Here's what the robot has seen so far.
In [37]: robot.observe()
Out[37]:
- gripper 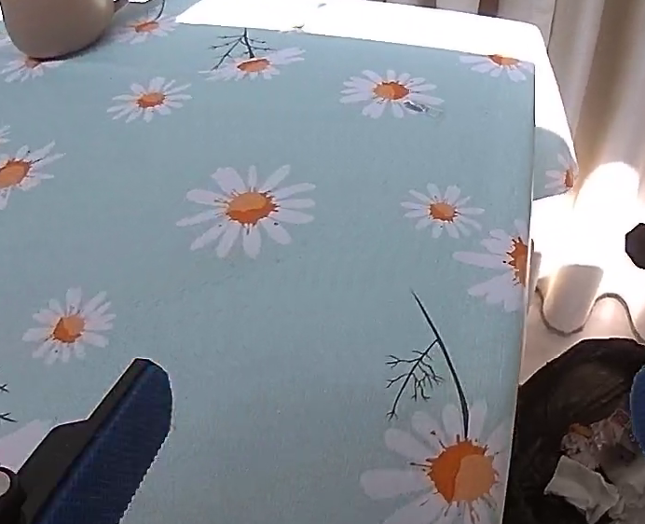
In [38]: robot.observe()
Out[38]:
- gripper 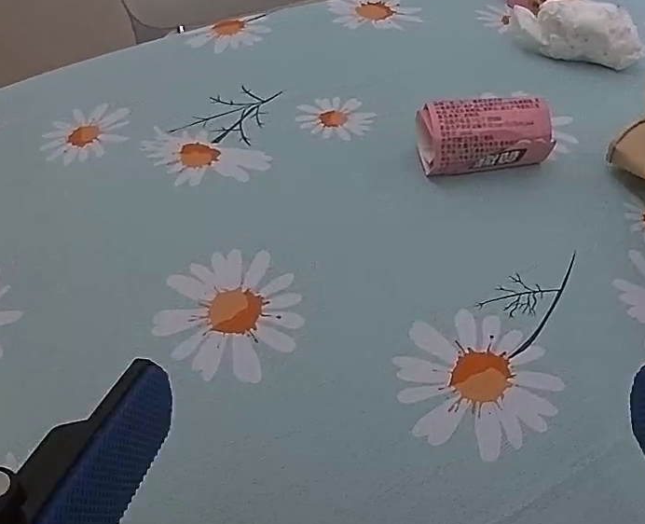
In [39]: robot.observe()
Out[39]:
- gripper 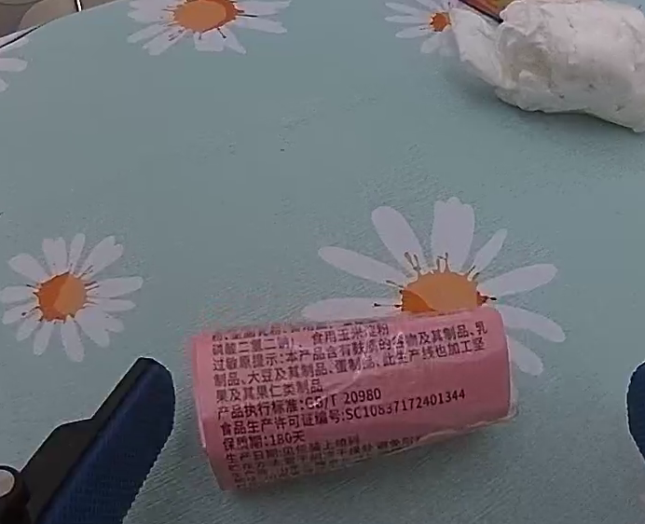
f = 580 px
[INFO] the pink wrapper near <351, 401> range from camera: 0.104 m
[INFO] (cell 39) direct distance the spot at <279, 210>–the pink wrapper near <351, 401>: 0.074 m
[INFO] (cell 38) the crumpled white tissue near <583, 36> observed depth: 0.316 m
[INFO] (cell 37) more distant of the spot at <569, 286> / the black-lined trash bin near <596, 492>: the spot at <569, 286>
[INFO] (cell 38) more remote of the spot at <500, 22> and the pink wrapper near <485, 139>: the spot at <500, 22>
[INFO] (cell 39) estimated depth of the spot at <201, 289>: 0.149 m
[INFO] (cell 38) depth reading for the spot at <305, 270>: 0.240 m
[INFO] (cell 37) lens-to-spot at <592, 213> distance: 0.892 m
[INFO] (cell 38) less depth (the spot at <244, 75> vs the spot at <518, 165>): the spot at <518, 165>
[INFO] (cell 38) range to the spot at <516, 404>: 0.197 m
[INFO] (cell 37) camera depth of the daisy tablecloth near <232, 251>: 0.254 m
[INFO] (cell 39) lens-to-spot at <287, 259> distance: 0.156 m
